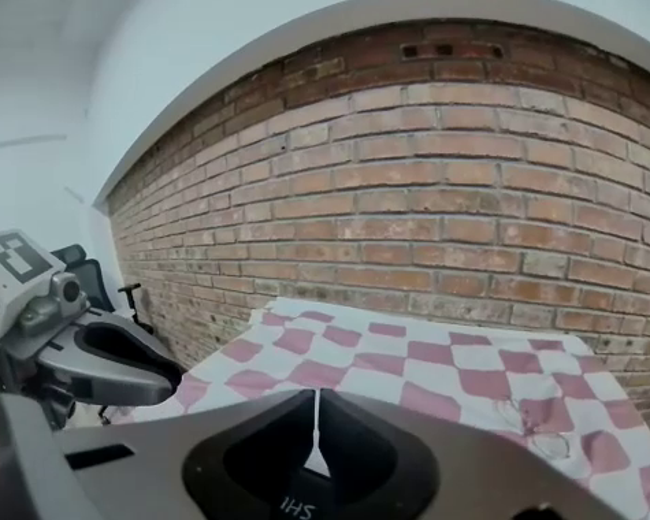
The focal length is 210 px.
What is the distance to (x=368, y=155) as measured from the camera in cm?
44.4

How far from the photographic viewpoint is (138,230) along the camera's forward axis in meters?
1.040

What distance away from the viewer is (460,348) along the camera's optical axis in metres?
0.333

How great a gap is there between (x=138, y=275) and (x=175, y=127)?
1086mm

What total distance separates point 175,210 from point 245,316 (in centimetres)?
57.3

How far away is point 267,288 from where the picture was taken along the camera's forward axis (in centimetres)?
64.9

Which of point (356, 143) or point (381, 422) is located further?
point (356, 143)

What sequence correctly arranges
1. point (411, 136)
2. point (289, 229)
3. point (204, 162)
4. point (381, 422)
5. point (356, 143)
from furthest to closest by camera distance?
point (204, 162), point (289, 229), point (356, 143), point (411, 136), point (381, 422)

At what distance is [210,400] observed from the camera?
0.798ft

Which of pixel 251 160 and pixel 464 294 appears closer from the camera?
pixel 464 294

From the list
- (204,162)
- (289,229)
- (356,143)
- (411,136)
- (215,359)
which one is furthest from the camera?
(204,162)

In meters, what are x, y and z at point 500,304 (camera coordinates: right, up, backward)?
(0.392, -0.087, -0.374)

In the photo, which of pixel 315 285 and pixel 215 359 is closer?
pixel 215 359

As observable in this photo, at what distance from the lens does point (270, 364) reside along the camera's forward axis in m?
0.332

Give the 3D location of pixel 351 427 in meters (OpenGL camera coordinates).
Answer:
(0.011, -0.066, -0.066)

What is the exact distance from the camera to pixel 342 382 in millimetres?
278

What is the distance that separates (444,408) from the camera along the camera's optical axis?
21.0 cm

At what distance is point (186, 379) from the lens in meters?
0.282

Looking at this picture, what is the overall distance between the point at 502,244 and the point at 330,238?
392mm

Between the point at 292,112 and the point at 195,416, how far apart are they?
0.628m

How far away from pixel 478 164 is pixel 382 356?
1.385ft

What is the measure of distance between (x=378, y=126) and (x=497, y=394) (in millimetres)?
546

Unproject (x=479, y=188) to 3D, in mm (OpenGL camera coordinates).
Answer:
(311, 154, -361)
